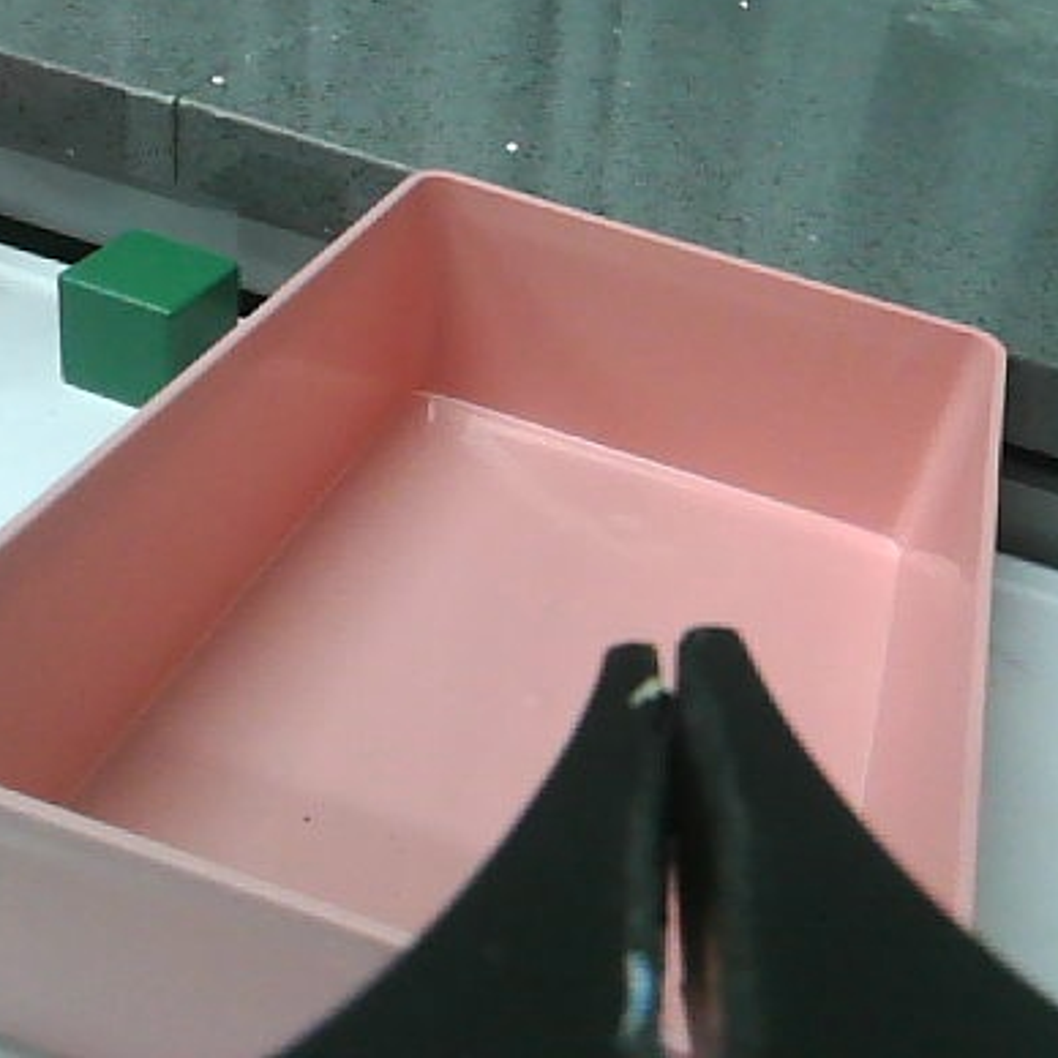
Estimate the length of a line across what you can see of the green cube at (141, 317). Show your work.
Real size: about 6.7 cm
Edges: (116, 399), (166, 238)
Size in the image = sqrt((166 - 116)^2 + (399 - 238)^2) = 169 px
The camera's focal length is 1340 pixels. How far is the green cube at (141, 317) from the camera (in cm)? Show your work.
Depth = focal length * real size / size in the image = 1340 * 6.7 / 169 = 53.1 cm
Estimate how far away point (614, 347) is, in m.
0.539
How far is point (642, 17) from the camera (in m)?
0.770
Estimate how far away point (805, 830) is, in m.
0.082
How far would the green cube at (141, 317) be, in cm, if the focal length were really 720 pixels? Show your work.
Depth = focal length * real size / size in the image = 720 * 6.7 / 169 = 28.5 cm
